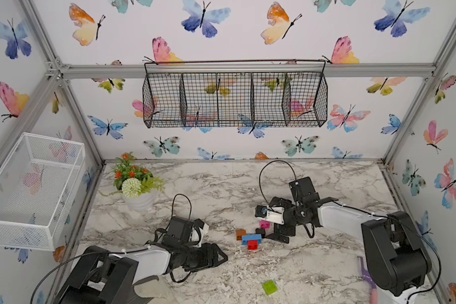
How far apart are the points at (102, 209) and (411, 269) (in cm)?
95.3
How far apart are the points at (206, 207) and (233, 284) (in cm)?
30.3
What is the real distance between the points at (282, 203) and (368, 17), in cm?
57.9
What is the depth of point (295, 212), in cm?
86.7
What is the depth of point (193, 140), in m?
1.21
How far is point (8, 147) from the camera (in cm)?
71.4
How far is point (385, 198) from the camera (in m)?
1.13
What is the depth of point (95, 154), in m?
1.22
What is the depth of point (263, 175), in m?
1.19
